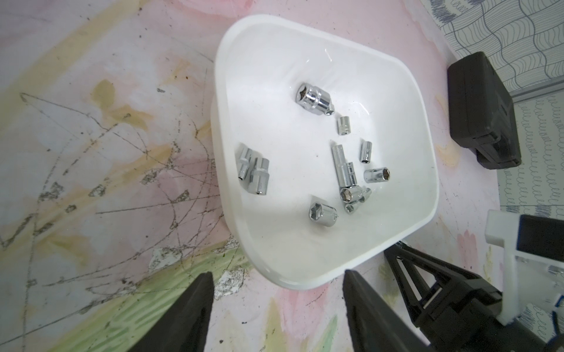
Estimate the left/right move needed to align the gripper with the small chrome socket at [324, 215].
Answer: right: 4.6 centimeters
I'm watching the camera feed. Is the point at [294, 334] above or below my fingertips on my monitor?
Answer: below
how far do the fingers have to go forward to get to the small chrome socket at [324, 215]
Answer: 9.7 centimeters
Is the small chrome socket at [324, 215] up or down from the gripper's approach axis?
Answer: down
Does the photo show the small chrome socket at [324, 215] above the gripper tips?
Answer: yes
